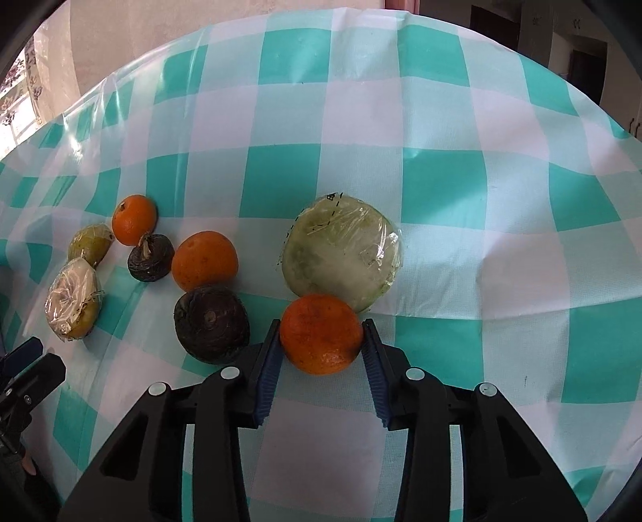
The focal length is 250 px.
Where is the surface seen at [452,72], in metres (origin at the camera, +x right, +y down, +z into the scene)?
(0.097, -0.145, 0.122)

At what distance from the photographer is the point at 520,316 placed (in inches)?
4.18

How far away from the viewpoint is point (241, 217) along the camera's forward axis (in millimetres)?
172

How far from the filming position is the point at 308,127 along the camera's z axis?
159 millimetres

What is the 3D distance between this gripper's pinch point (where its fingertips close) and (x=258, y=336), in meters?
0.037

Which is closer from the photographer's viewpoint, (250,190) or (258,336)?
(258,336)

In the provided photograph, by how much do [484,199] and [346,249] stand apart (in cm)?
9.8

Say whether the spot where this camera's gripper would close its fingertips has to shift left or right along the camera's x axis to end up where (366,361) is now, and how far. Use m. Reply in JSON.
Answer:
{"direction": "right", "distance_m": 0.018}

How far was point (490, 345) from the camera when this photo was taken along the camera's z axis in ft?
0.381

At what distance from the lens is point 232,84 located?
0.155 meters

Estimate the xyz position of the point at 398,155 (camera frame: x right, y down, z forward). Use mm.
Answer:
(51, -74, 150)

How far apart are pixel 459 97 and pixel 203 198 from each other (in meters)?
0.213

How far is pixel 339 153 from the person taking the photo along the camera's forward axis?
0.517 feet

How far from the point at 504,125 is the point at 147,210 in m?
0.288

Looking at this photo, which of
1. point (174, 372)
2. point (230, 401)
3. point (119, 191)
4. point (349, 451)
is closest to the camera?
point (230, 401)

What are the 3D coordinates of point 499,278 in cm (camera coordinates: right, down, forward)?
(10.8, 0.7, 12.3)

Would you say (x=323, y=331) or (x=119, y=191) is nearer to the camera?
(x=323, y=331)

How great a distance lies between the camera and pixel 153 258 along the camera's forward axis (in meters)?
0.142

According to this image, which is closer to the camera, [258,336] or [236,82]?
[258,336]

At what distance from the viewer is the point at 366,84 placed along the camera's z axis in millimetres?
146

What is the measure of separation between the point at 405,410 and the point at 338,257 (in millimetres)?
74

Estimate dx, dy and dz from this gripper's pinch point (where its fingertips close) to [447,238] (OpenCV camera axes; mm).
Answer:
(75, -54, 8)

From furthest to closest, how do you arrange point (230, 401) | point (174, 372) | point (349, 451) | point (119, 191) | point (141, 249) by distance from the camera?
point (119, 191)
point (141, 249)
point (174, 372)
point (349, 451)
point (230, 401)

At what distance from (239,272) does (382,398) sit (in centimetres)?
11.8

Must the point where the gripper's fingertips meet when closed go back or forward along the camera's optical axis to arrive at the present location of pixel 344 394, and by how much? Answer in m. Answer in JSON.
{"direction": "back", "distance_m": 0.019}

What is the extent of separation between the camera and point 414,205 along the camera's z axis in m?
0.143

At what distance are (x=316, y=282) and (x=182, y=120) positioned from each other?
0.616 feet
